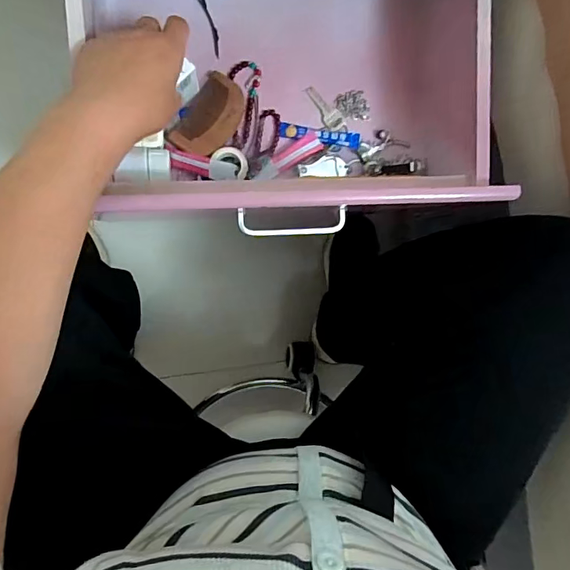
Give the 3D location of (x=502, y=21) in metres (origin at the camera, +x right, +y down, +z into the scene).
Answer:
(0.208, -0.253, 0.441)

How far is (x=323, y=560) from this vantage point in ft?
0.681

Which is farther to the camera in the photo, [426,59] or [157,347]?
[157,347]

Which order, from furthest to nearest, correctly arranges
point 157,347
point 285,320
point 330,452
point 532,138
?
point 285,320
point 157,347
point 532,138
point 330,452

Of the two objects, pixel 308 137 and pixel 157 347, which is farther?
pixel 157 347

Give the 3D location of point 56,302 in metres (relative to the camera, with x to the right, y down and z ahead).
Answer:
(-0.138, 0.010, 0.270)

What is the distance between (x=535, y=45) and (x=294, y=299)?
0.597m

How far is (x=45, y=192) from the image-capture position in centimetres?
26.3

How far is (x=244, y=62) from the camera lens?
456 mm

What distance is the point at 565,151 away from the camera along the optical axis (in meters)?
0.397

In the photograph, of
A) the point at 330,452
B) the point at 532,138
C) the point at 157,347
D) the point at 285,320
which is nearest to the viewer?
the point at 330,452

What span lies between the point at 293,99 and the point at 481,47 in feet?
0.582

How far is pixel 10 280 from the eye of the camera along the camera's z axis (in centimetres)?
24.6

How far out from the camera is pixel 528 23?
41.5 cm

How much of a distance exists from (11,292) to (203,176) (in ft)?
0.784

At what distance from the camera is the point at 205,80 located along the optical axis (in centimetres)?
44.9

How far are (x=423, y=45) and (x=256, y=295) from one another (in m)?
0.539

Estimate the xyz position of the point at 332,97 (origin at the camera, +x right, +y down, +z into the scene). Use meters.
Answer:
(0.049, -0.195, 0.475)

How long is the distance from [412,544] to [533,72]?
0.411m

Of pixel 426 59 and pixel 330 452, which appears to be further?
pixel 426 59

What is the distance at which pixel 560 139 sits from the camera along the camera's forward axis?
0.407 m

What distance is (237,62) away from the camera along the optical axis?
458 millimetres

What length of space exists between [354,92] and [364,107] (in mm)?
18
